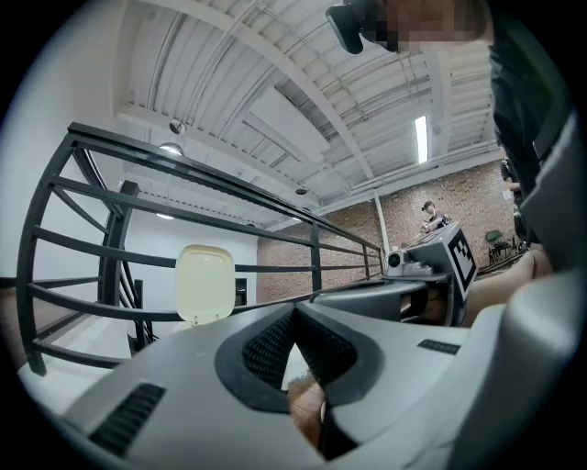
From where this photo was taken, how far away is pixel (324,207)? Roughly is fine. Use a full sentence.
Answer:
The z-distance from the camera to pixel (324,207) is 5.3 m.
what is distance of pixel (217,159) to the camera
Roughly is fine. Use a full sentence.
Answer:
The depth of pixel (217,159) is 3.2 m.
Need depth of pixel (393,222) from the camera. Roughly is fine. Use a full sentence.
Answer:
From the look of it, pixel (393,222) is 3.8 m from the camera.
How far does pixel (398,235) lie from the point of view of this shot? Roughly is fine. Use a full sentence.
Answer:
Along the camera's viewing axis, pixel (398,235) is 3.6 m out.
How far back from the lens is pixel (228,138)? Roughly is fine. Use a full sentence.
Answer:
From the viewpoint of this photo, pixel (228,138) is 2.7 m away.
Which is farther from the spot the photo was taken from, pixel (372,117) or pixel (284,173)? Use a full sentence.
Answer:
Comparing how far pixel (372,117) and pixel (284,173) are from the camera, the farther is pixel (284,173).
